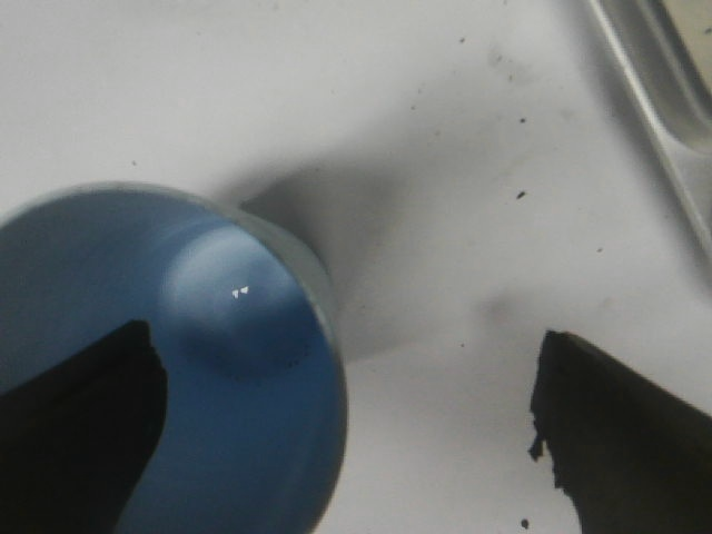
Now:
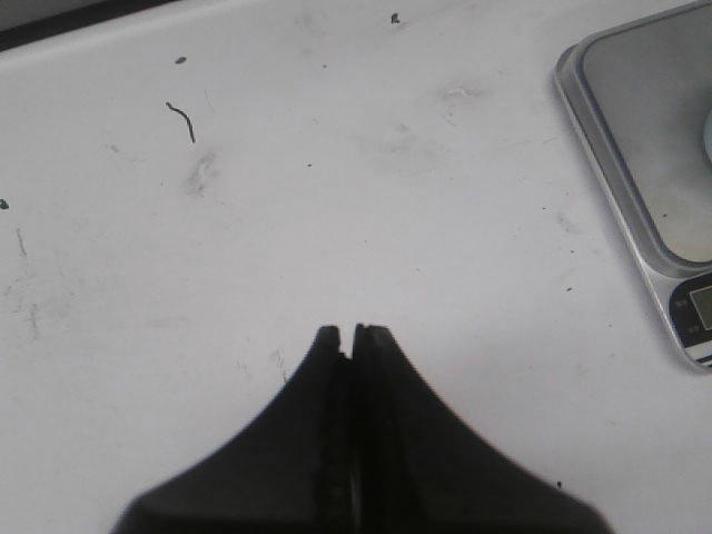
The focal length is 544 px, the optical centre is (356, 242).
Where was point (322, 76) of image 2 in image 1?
out of view
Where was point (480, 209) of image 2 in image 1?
[341, 64]
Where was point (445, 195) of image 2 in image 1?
[270, 43]
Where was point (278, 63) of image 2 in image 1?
out of view
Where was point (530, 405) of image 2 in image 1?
[463, 417]
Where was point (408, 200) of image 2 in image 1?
[200, 66]
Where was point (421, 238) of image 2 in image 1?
[236, 142]
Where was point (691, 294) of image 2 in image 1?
out of view
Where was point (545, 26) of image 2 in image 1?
out of view
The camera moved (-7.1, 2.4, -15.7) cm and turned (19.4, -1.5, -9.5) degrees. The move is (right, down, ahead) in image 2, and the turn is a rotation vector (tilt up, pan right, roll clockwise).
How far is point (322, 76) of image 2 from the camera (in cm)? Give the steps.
In image 1: out of view, so can't triangulate
Depth by eye ≈ 36.5 cm
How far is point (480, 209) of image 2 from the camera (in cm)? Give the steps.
In image 1: (341, 64)
Lens distortion: small
With the camera's turn undone = (341, 64) rotated by (-19.4, 1.5, 9.5) degrees = (369, 254)
Parallax in x = 369 − 480 = -111 px
Pixels from centre = 369 − 356 = 13 px
Depth = (focal length × move right − pixels from centre × move ahead) / parallax = (544 × (-7.1) − 13 × (-15.7)) / (-111) = (-3862.4 − (-204.1)) / (-111) = -3658.3 / (-111) = 33.0 cm
